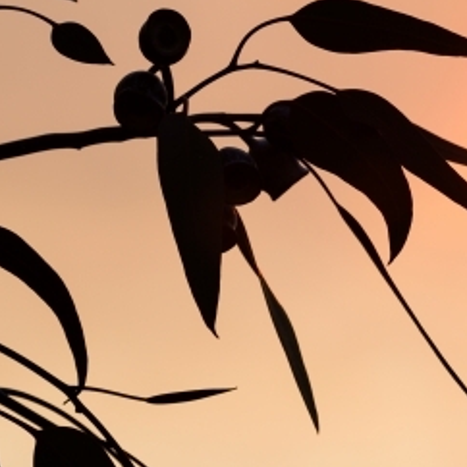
Depth reading at the stem at (41, 145)? A rough figure will do. Don't use digits.
=> sixty centimetres
Depth reading at the drooping leaf at (381, 31)? A rough figure will do. Don't use digits.
=> seventy-one centimetres
Depth reading at the point at (375, 24)? A rough figure will do. Don't use digits.
=> seventy-one centimetres
Depth reading at the cluster of gum nuts at (155, 107)? A rough figure will do. Don't use digits.
=> sixty-four centimetres
Depth reading at the point at (126, 105)? A rough figure will do. Don't use digits.
=> sixty-four centimetres
Depth reading at the gum nut at (276, 166)? A rough figure will do. Don't use digits.
=> seventy centimetres
